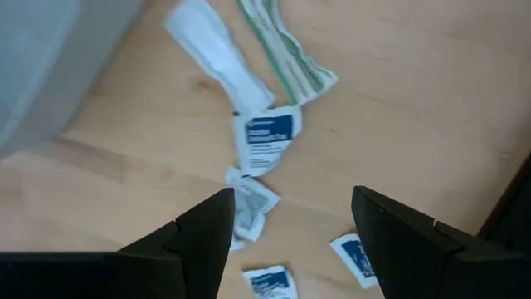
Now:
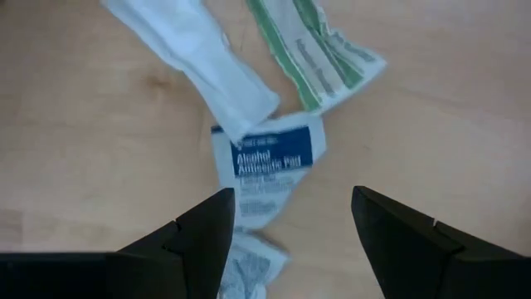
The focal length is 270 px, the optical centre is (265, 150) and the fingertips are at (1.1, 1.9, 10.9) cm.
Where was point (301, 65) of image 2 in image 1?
[288, 76]
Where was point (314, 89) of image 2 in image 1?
[295, 91]
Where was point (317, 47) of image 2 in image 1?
[297, 66]
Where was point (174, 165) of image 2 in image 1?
[211, 134]
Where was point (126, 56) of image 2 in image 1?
[185, 68]
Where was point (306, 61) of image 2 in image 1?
[291, 75]
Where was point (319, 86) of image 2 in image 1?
[298, 90]
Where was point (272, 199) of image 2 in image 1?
[269, 158]
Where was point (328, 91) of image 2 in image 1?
[304, 93]
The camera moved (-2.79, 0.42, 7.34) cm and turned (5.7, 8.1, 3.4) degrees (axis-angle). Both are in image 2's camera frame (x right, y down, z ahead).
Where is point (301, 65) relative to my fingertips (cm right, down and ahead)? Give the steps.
Match in image 1: (288, 76)
Lens distortion: small
Corrected for the turn = (288, 76) rotated by (-5.7, -8.1, -3.4) degrees = (246, 104)
Disparity in x = 246 - 301 = -55 px
Pixels from centre = 246 - 265 = -19 px
Depth = (focal length * move right - pixels from centre * move ahead) / disparity = (270 * (-2.79) - (-19) * 7.34) / (-55) = (-753.3 - (-139.46)) / (-55) = -613.84 / (-55) = 11.2 cm
Right of the camera = (x - centre x) * depth / focal length = (301 - 265) * 11.2 / 270 = 1.5 cm
Down from the camera = (y - centre y) * depth / focal length = (65 - 150) * 11.2 / 270 = -3.5 cm
From the fingertips = (right, down, depth) - fingertips = (1.5, -3.5, 11.2) - (1.1, 1.9, 10.9) = (0.4, -5.4, 0.3) cm
If I closed now, would that point be between the fingertips? no
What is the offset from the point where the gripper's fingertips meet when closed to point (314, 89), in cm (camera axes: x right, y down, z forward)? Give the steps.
Match in image 1: (295, 91)
Lens distortion: small
Corrected for the turn = (295, 91) rotated by (-5.7, -8.1, -3.4) degrees = (254, 118)
Disparity in x = 254 - 314 = -60 px
Pixels from centre = 254 - 265 = -11 px
Depth = (focal length * move right - pixels from centre * move ahead) / disparity = (270 * (-2.79) - (-11) * 7.34) / (-60) = (-753.3 - (-80.74)) / (-60) = -672.56 / (-60) = 11.2 cm
Right of the camera = (x - centre x) * depth / focal length = (314 - 265) * 11.2 / 270 = 2.0 cm
Down from the camera = (y - centre y) * depth / focal length = (89 - 150) * 11.2 / 270 = -2.5 cm
From the fingertips = (right, down, depth) - fingertips = (2.0, -2.5, 11.2) - (1.1, 1.9, 10.9) = (0.9, -4.4, 0.3) cm
If I closed now, would that point be between the fingertips? no
